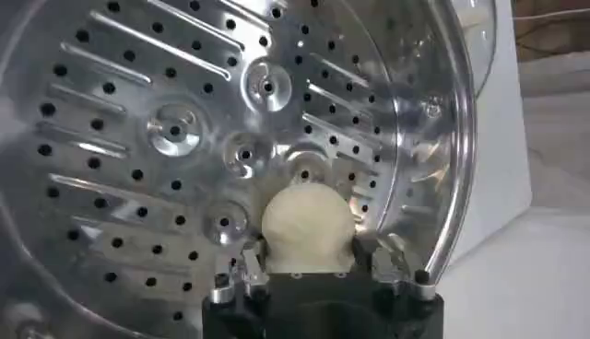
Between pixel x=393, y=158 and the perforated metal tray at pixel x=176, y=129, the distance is 0.182 m.
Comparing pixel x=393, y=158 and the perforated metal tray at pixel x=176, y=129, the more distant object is pixel x=393, y=158.
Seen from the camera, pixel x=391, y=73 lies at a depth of 0.252 m.
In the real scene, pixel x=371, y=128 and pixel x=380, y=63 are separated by 0.055 m, point to point.
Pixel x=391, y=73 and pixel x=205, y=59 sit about 0.150 m from each other.
